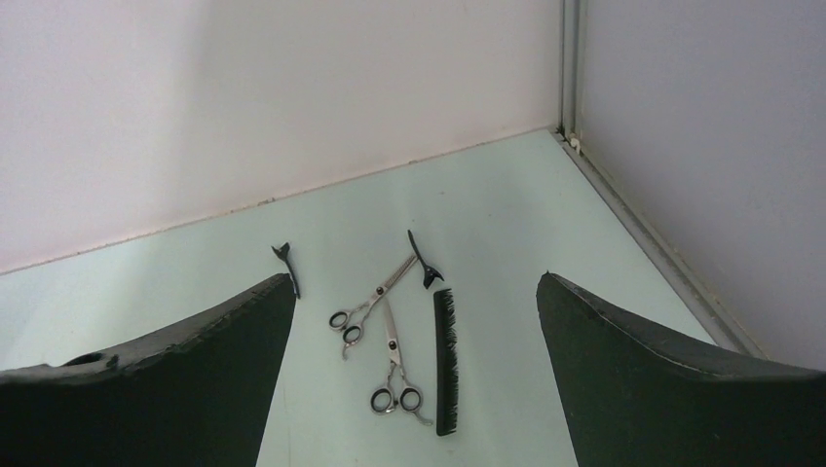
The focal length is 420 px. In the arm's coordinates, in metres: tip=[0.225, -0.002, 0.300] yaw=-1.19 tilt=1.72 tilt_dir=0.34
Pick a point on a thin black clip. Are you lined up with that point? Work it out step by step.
Thin black clip: pixel (431, 272)
Going straight down, the gripper lands: below the picture
Error right in the picture ≈ -0.044 m
Error up in the picture ≈ 0.260 m
Picture right, in the arm's axes = (cos(yaw), sin(yaw)) = (cos(-1.19), sin(-1.19)) = (0.372, -0.928)
Picture up, in the arm's axes = (-sin(yaw), cos(yaw)) = (0.928, 0.372)
Move = error right · picture right + error up · picture up = -0.044 · (0.372, -0.928) + 0.260 · (0.928, 0.372) = (0.225, 0.138) m
Goal = tip + move = (0.225, -0.002) + (0.225, 0.138) = (0.450, 0.136) m
Length of the move = √(0.225² + 0.138²) = 0.264 m
Lined up (within 0.02 m)? 0.264 ≥ 0.02, so no
